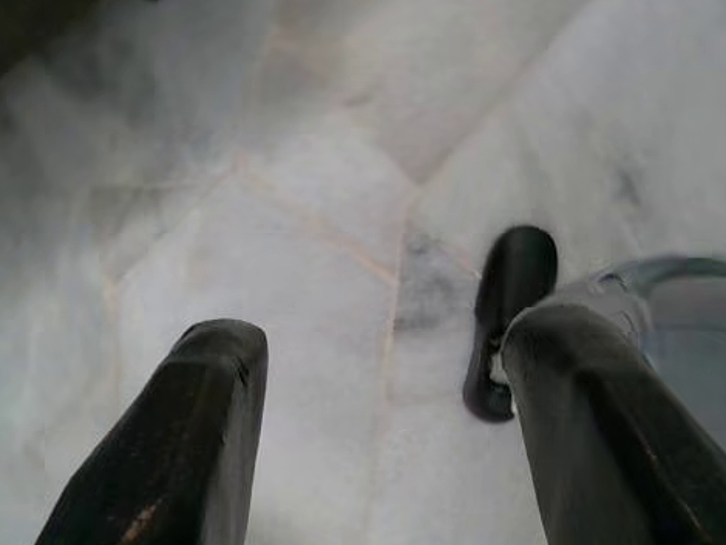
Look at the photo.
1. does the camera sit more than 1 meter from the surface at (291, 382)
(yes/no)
no
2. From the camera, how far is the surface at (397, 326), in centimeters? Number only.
62.8
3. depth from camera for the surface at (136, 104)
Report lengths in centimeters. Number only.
63.0
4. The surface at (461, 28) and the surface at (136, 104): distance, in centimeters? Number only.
32.7
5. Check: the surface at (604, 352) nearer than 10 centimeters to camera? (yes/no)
yes
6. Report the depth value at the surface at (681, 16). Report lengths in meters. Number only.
0.616
